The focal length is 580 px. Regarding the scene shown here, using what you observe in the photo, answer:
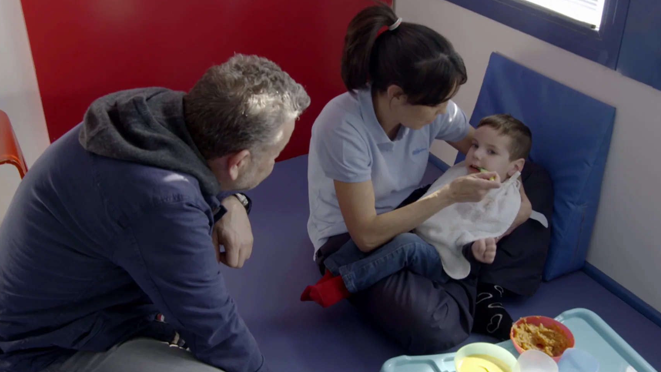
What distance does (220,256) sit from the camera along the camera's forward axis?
63.0 inches

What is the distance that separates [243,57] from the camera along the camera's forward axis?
4.06ft

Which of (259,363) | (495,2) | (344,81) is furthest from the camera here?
(495,2)

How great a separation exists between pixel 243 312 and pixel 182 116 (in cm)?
102

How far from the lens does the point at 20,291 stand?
1.16 m

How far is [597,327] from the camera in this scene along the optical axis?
166cm

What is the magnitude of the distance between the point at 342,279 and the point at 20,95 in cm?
154

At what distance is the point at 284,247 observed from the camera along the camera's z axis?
2316 mm

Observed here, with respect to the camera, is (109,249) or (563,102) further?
(563,102)

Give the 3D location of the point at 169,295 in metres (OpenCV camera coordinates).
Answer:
(-0.32, 0.22, 1.15)

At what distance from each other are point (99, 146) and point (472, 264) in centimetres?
130

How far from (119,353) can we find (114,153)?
508 mm

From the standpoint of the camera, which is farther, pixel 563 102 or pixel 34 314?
pixel 563 102

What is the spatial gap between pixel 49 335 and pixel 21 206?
277 mm

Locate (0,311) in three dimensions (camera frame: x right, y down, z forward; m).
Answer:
(-0.68, 0.26, 1.18)

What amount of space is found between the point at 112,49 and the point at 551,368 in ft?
6.56

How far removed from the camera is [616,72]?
1861mm

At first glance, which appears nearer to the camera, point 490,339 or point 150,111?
point 150,111

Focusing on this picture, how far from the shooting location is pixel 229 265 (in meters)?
1.56

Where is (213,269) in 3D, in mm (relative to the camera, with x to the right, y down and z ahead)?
(-246, 175, 1210)

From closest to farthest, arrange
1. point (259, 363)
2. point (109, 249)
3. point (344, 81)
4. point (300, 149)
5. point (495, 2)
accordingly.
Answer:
point (109, 249)
point (259, 363)
point (344, 81)
point (495, 2)
point (300, 149)

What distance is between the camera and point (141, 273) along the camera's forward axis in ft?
3.71

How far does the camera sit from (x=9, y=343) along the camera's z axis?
1.19 m
